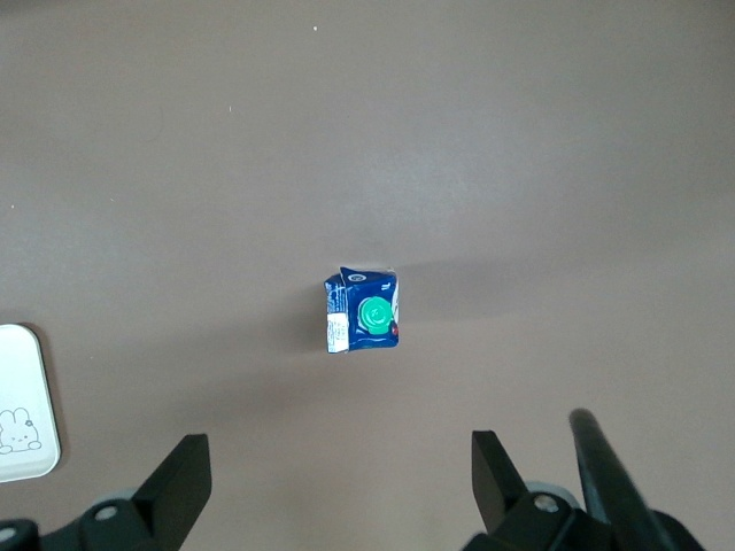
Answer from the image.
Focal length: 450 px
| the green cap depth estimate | 423mm |
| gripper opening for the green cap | 32mm |
